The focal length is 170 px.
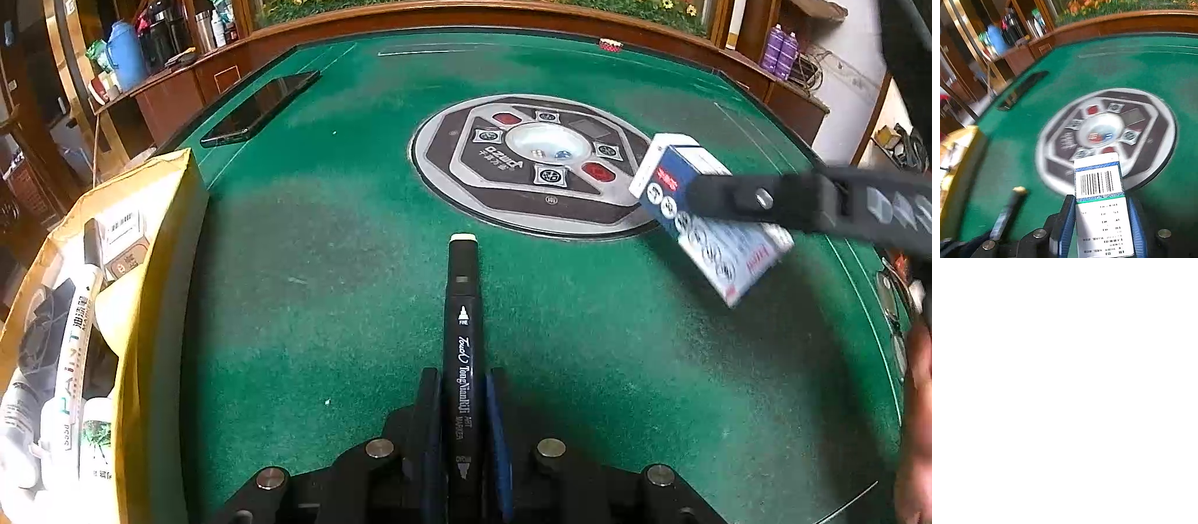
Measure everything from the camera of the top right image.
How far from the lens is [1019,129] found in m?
0.324

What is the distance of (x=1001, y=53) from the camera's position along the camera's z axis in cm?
167.0

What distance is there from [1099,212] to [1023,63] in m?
1.718

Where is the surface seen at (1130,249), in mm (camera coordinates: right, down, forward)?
(33, 69, 78)

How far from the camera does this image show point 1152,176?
154 mm

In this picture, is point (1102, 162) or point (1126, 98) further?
point (1126, 98)

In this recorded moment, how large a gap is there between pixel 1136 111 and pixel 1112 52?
0.262 m

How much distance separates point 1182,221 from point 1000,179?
0.250 m

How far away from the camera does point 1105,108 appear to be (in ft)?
0.855

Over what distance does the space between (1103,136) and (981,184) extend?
8.64 inches

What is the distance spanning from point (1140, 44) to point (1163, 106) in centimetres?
28.1

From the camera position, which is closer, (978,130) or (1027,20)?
(978,130)

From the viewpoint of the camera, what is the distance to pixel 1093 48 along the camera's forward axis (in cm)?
49.7

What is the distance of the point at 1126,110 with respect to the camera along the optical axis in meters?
0.236

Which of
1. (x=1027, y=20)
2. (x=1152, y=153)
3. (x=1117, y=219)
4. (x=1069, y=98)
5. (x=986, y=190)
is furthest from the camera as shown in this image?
(x=1027, y=20)

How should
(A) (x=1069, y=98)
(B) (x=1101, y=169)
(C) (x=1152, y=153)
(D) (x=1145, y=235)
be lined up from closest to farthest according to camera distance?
(D) (x=1145, y=235), (B) (x=1101, y=169), (C) (x=1152, y=153), (A) (x=1069, y=98)

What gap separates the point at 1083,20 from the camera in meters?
1.162

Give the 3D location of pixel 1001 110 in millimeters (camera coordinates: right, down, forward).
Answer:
(-181, -53, 439)

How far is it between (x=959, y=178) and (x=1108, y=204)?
276mm

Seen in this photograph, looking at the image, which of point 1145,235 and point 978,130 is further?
point 978,130

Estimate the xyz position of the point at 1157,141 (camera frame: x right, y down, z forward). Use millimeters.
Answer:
(100, 12, 180)

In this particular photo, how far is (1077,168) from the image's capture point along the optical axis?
13.0cm

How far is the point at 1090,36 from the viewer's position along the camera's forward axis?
1.211 meters
